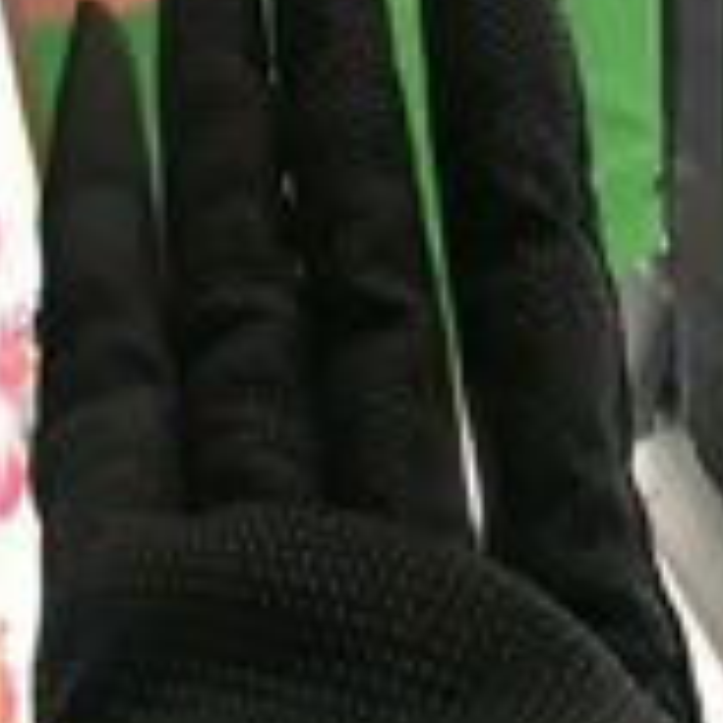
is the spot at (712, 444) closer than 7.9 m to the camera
yes
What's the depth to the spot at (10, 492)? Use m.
0.33 m
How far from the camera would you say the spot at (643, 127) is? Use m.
1.63 m
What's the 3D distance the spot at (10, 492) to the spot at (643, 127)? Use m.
1.52 m
